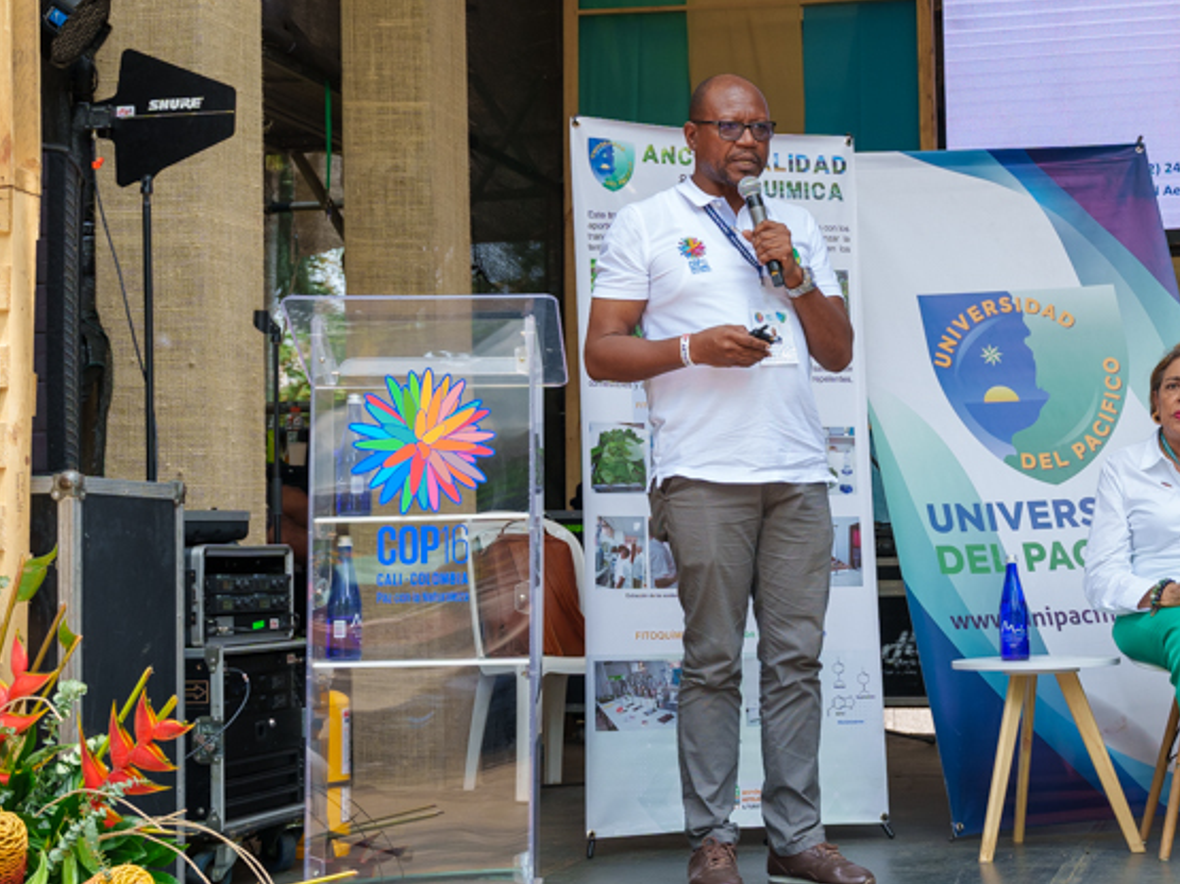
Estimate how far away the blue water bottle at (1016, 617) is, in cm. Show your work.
Endpoints: (1013, 559), (1015, 661)
Physical size: about 24.0 cm
Size in the image = sqrt((1015 - 1013)^2 + (661 - 559)^2) = 102 px
Focal length: about 1890 px
Distance = focal length * physical size / size in the image = 1890 * 24.0 / 102 = 444.7 cm
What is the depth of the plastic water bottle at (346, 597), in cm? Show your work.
Endpoints: (344, 534), (343, 661)
Physical size: about 23.1 cm
Size in the image = sqrt((344 - 343)^2 + (661 - 534)^2) = 127 px
Distance = focal length * physical size / size in the image = 1890 * 23.1 / 127 = 343.8 cm
